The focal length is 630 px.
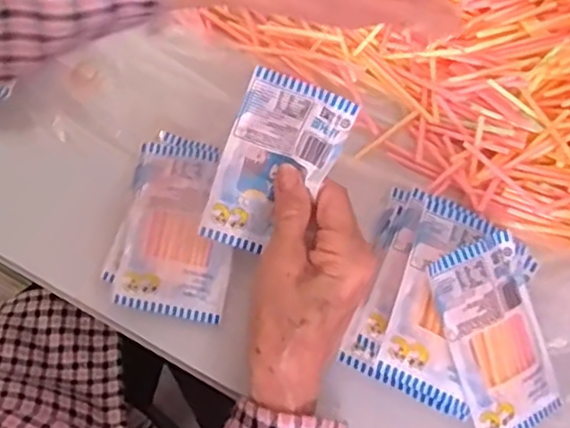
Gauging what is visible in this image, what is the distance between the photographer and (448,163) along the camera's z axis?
419 mm

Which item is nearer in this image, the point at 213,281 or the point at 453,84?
the point at 213,281

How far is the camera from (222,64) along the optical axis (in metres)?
0.420

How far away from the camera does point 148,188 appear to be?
38.6 cm

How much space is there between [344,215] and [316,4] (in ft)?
0.363

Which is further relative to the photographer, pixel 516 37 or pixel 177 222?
pixel 516 37

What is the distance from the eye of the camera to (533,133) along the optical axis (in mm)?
425

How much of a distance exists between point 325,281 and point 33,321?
1.005ft

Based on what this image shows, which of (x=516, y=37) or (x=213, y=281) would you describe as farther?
(x=516, y=37)

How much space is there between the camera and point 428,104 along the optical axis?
0.437m

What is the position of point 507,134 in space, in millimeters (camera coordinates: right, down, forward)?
(142, -53, 425)

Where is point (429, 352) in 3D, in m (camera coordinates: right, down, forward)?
(0.075, 0.072, 0.358)

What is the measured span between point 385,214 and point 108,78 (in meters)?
0.205

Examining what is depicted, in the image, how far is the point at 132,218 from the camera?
382 millimetres

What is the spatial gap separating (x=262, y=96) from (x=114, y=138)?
116mm

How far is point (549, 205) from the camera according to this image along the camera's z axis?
409 millimetres

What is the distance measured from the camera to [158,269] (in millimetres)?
372

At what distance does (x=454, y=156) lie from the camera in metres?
0.422

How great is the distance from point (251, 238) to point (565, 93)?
0.750 ft

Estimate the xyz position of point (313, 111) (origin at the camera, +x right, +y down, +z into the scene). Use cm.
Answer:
(1.5, -5.8, 35.1)

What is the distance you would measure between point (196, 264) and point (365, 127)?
148 millimetres

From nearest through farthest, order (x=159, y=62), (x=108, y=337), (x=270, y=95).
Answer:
1. (x=270, y=95)
2. (x=159, y=62)
3. (x=108, y=337)

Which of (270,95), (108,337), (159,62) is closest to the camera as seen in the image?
(270,95)
